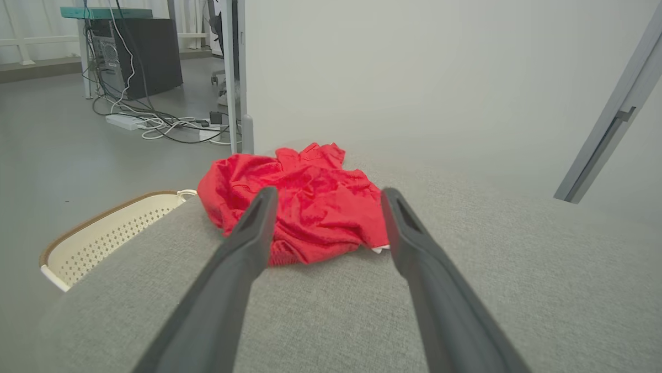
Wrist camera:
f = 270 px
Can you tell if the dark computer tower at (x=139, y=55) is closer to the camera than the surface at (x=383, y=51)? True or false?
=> False
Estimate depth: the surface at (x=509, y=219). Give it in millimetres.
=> 345 mm
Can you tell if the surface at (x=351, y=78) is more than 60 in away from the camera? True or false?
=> False
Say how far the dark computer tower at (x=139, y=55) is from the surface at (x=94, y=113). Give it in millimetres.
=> 444 mm
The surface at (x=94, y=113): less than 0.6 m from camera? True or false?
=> False
